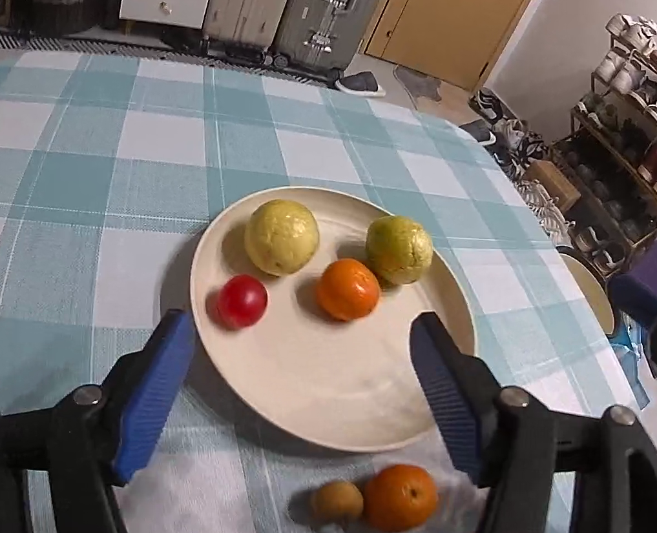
I need the actual distance from point (355, 335) to point (506, 272), not the on-screen one.
~25.9 cm

Can you tell how far point (141, 373) is from the camera?
~8.3 cm

What's the camera depth reading for point (506, 272)?
~48.0 cm

How far apart, point to point, are point (578, 246) and point (65, 366)?
~229.4 cm

How far is point (578, 246) from me, looking through this camera?
~189.2 cm

Between point (65, 366) and point (454, 392), which is nearer the lens?
point (454, 392)

Find the distance between point (500, 208) and the camera.
~58.3 cm

